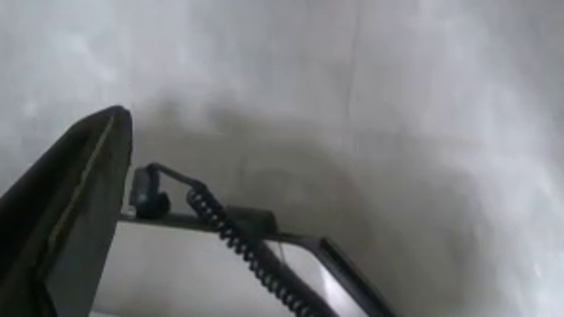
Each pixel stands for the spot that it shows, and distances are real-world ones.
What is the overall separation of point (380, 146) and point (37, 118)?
1.587 feet

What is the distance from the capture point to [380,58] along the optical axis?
77.7cm

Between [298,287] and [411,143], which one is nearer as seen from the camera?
[298,287]

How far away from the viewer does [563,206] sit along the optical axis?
0.715 metres

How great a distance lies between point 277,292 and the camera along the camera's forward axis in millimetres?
543

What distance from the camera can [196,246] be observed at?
0.585m

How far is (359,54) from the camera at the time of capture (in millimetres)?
784

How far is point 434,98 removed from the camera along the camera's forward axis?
758 millimetres

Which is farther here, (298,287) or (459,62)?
(459,62)

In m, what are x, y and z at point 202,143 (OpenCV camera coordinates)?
(-0.103, -0.021, 0.836)

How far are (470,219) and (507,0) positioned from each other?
268 millimetres

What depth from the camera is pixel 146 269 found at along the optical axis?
592 mm

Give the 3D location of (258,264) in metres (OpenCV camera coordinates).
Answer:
(-0.020, 0.091, 0.549)

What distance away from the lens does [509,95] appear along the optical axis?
73.5 centimetres

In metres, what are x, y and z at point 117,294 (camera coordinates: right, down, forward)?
(-0.151, 0.126, 0.598)

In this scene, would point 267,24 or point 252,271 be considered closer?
point 252,271

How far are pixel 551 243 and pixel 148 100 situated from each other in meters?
0.543

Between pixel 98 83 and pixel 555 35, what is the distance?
599 mm

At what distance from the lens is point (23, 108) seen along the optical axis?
90.8 centimetres

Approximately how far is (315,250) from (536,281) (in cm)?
31.1

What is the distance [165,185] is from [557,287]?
46.3 centimetres
